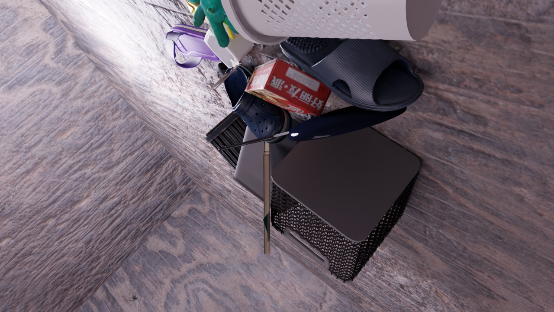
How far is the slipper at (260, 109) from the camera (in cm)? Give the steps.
Edges: (233, 71), (288, 130)
Real size parallel to the image plane ≈ 19.4 cm
Size in pixels = √((288 - 233)² + (130 - 71)²) = 81 px
Focal length ≈ 400 px
Distance = focal length · real size / size in pixels = 400 · 19.4 / 81 = 95.8 cm
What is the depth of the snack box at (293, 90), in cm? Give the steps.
Edges: (253, 72), (325, 104)
Real size parallel to the image plane ≈ 15.5 cm
Size in pixels = √((325 - 253)² + (104 - 72)²) = 79 px
Distance = focal length · real size / size in pixels = 400 · 15.5 / 79 = 78.5 cm
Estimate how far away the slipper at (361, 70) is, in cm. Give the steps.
Edges: (280, 44), (423, 89)
Real size parallel to the image plane ≈ 23.1 cm
Size in pixels = √((423 - 280)² + (89 - 44)²) = 150 px
Distance = focal length · real size / size in pixels = 400 · 23.1 / 150 = 61.6 cm
